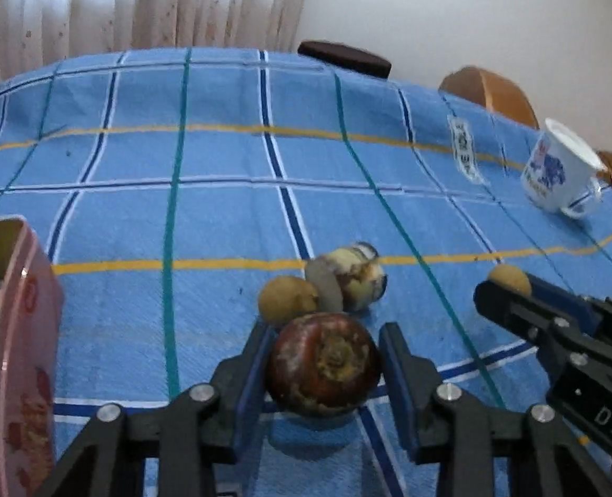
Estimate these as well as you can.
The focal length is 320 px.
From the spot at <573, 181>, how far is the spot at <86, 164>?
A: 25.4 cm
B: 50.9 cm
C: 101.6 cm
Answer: B: 50.9 cm
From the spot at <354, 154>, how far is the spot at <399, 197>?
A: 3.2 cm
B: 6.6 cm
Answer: B: 6.6 cm
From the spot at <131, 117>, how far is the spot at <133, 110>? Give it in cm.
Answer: 0.8 cm.
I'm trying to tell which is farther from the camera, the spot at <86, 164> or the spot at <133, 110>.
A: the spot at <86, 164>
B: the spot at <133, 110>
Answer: B: the spot at <133, 110>
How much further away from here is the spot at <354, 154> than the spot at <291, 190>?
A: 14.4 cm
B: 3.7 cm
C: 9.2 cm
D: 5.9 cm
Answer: D: 5.9 cm
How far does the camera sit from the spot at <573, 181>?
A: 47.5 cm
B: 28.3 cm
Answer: B: 28.3 cm
